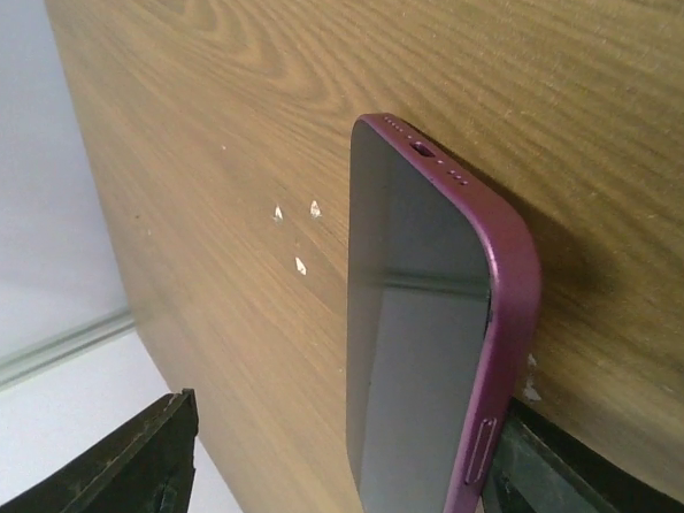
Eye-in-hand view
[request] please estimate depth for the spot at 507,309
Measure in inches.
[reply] Maybe 2.8 inches.
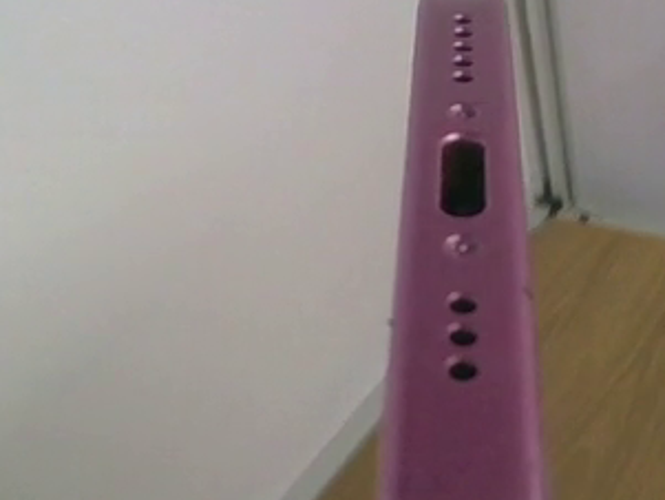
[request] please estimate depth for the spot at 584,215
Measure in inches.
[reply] Maybe 28.4 inches.
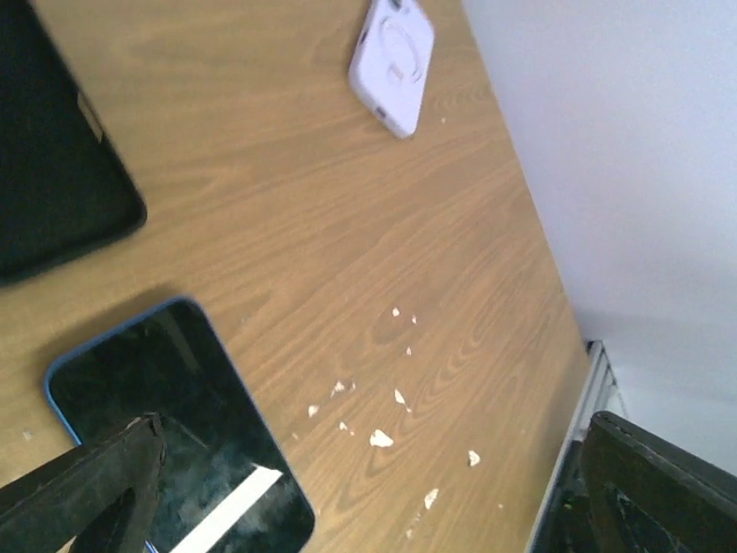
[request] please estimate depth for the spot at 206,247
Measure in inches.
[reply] Maybe 9.2 inches.
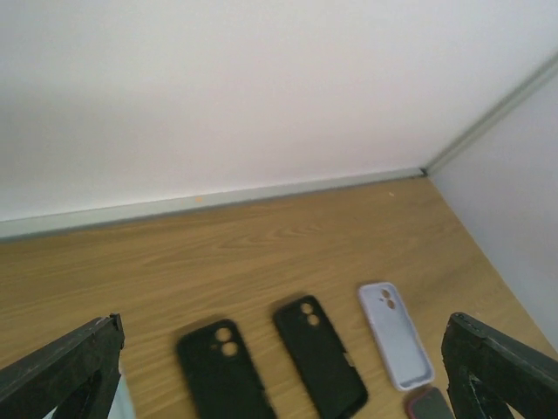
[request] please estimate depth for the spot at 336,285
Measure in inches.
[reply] Maybe 20.5 inches.
